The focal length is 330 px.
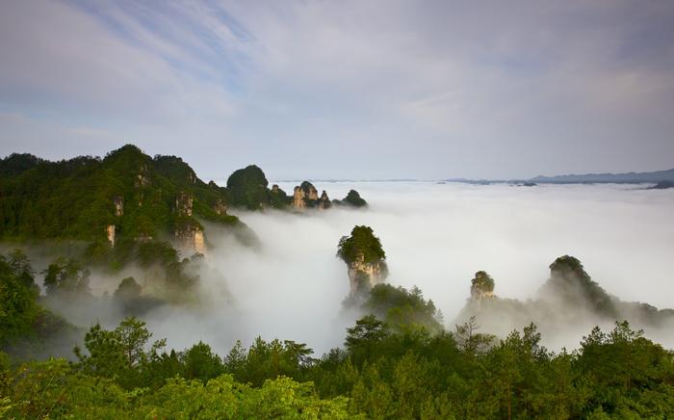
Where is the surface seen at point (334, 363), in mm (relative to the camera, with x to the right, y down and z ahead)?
(-276, 17640, 38188)

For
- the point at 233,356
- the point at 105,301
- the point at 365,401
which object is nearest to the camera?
the point at 365,401

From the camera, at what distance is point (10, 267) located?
50.3 metres

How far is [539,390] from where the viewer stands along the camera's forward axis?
1972cm

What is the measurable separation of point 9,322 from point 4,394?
2905 centimetres

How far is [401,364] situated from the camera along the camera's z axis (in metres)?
23.2

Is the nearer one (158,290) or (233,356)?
(233,356)

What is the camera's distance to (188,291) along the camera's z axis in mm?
72312

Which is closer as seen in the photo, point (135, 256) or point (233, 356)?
point (233, 356)

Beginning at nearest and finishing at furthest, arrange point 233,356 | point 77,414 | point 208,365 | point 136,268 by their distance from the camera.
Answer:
point 77,414 → point 208,365 → point 233,356 → point 136,268

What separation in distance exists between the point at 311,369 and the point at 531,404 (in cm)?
1943

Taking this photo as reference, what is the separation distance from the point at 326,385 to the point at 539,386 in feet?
46.4

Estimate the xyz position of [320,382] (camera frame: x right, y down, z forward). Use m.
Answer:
(-1.39, 14.29, 27.48)

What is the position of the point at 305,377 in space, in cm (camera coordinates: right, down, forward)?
(-269, 1435, 2856)

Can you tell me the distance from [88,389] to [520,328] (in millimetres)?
80894

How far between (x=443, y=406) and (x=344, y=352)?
33.5 m

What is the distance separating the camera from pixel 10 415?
43.3 feet

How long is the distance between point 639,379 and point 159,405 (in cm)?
2860

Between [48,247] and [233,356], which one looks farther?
[48,247]

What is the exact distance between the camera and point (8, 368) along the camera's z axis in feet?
65.8

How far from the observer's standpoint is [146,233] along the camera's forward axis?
7994 cm

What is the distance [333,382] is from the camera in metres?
26.0

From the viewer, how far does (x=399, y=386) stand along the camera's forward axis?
68.3ft
